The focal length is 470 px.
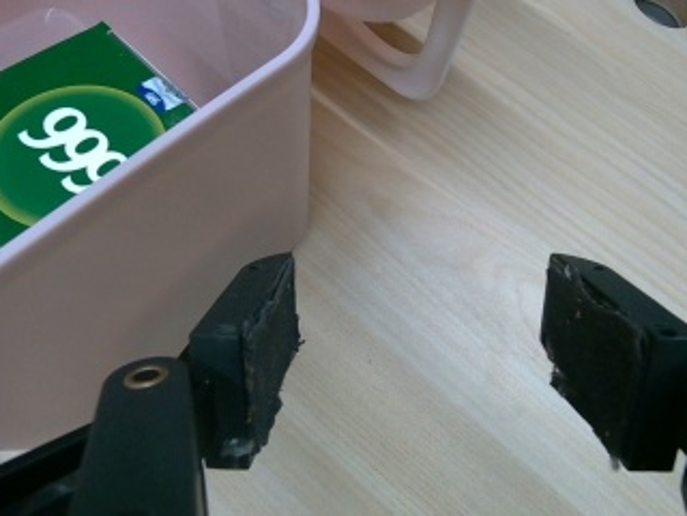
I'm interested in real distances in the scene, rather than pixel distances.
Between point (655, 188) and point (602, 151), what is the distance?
0.121 ft

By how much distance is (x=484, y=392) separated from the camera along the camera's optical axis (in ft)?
0.687

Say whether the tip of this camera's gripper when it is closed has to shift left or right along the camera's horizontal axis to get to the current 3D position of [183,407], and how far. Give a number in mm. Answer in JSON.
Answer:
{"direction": "left", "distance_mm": 38}

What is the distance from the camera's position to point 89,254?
10.6 cm

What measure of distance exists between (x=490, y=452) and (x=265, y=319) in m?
0.162

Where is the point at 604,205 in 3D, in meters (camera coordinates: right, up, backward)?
(0.146, 0.029, -0.250)

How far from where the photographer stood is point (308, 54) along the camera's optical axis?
0.118 m

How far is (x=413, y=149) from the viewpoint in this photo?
25.6 cm

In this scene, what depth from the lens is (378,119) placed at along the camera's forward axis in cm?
26.2

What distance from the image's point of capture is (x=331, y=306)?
0.221 m

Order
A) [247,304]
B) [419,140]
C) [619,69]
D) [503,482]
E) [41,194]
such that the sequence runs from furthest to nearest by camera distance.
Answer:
[619,69]
[419,140]
[503,482]
[41,194]
[247,304]

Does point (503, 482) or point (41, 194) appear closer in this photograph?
point (41, 194)

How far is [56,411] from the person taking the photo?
0.137 m

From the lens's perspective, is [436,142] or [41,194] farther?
[436,142]

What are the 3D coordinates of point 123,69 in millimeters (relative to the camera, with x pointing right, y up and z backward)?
(-75, 65, -166)

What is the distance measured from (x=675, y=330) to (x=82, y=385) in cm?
14.9

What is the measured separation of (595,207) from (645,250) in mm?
35

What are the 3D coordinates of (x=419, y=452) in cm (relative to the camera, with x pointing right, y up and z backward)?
(3.3, -8.4, -19.9)

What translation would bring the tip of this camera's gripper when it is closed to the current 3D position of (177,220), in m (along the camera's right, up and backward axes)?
(-0.061, 0.016, -0.014)

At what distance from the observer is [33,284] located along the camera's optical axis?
99mm

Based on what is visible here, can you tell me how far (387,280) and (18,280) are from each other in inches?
6.17

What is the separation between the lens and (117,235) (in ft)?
0.358

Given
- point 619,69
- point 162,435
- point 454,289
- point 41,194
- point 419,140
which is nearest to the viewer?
point 162,435

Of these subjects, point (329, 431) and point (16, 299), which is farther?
point (329, 431)

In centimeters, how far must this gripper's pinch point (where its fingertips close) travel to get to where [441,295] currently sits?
11.8

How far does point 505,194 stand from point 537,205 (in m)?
0.019

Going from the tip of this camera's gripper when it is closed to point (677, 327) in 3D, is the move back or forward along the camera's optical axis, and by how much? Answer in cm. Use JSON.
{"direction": "back", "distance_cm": 4.6}
